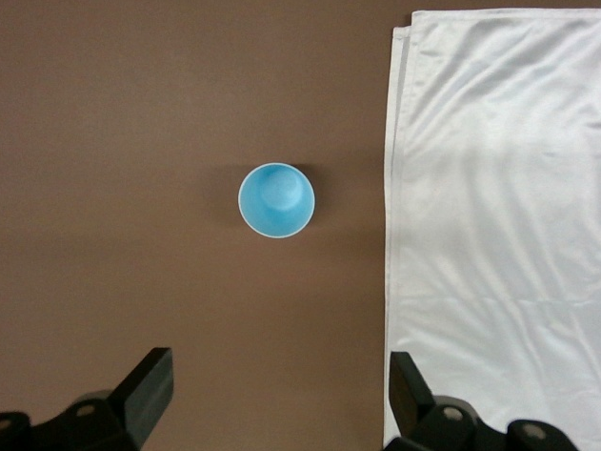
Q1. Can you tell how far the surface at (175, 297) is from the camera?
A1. about 48.7 centimeters

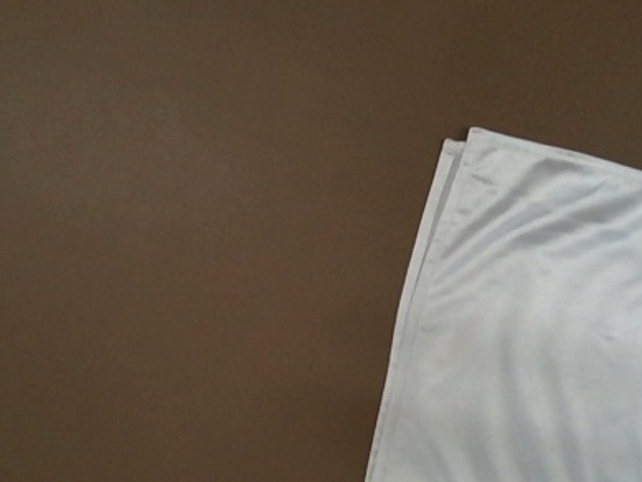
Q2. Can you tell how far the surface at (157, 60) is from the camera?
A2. about 56.9 centimeters

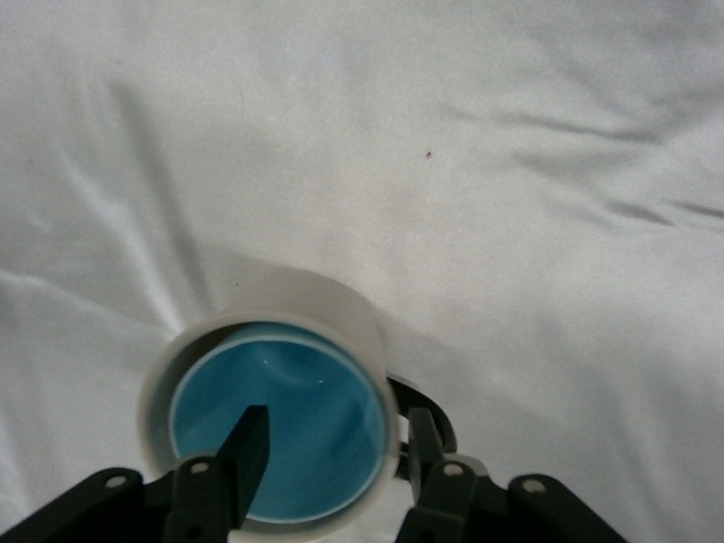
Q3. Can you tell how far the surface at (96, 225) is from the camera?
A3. about 22.8 centimeters

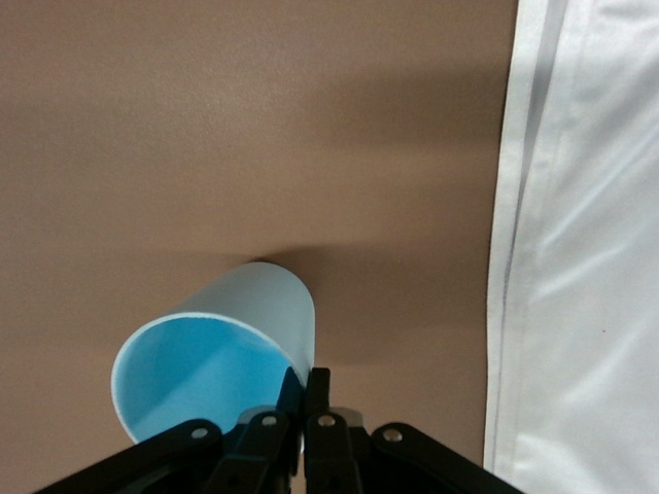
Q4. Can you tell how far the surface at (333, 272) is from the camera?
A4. about 22.3 centimeters

